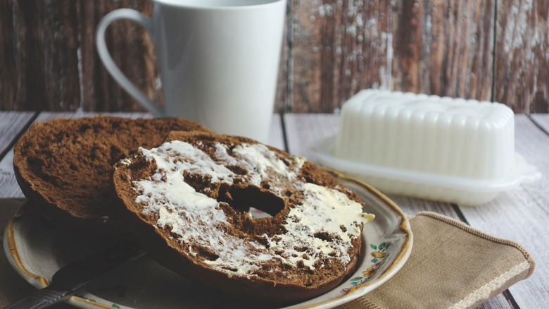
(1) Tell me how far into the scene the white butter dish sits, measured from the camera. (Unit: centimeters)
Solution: Roughly 49.8 centimetres
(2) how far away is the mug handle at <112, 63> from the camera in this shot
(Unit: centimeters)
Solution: Roughly 55.1 centimetres
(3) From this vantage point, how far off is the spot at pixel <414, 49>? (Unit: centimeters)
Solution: Roughly 63.9 centimetres
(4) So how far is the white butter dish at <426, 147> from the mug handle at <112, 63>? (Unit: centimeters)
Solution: Roughly 21.5 centimetres
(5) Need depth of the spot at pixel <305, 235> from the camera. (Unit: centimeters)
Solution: Roughly 39.2 centimetres
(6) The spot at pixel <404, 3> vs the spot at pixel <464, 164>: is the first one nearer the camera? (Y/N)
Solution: N
